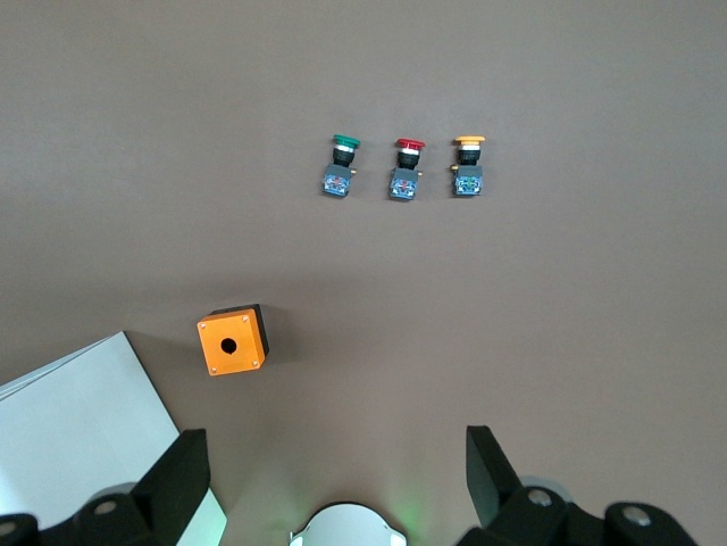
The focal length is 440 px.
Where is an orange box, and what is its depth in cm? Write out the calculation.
Location: (233, 338)
Edge pixels: (202, 346), (264, 334)
Size in the image = sqrt((264 - 202)^2 + (346 - 334)^2) = 63 px
Real size: about 8.5 cm
Depth = focal length * real size / size in the image = 440 * 8.5 / 63 = 59.4 cm
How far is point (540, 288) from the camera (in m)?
0.647
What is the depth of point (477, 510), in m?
0.134
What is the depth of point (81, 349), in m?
0.652
